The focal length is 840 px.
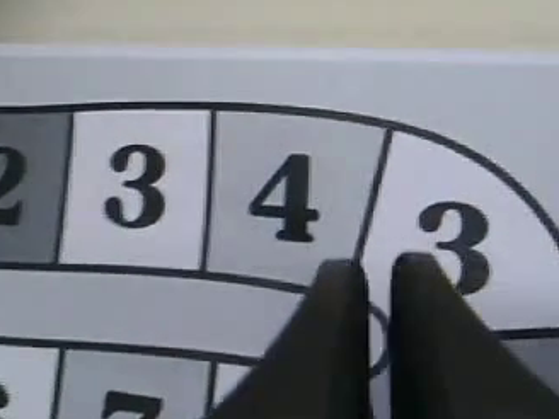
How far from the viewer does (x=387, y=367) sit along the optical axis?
0.689 ft

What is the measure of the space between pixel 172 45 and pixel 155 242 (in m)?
0.056

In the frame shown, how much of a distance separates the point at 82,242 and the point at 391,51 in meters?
0.102

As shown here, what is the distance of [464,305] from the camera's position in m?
0.100

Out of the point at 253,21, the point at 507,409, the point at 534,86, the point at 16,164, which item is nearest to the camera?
the point at 507,409

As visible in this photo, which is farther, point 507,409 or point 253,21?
point 253,21

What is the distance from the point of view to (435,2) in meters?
0.211

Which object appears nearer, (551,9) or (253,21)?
(551,9)

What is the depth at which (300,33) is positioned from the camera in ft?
0.735

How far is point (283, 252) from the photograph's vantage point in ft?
0.727

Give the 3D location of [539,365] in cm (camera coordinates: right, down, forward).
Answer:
(6.1, 3.6, 19.7)

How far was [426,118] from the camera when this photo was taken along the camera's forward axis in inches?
8.24

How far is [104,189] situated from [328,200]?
6.6cm

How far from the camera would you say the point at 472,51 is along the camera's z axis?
0.677ft

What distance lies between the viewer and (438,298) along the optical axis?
0.101 metres

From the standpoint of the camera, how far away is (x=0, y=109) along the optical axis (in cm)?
25.8

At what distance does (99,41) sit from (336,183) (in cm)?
8.5

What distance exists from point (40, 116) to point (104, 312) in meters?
0.061

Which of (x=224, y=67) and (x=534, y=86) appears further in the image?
(x=224, y=67)

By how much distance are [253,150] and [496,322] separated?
77mm

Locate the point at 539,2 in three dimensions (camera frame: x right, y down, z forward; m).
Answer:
(0.065, -0.051, 0.202)

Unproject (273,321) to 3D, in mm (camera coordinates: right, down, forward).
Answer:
(-1, 28, 221)

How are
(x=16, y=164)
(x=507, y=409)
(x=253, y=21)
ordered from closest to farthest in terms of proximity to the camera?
(x=507, y=409) < (x=253, y=21) < (x=16, y=164)
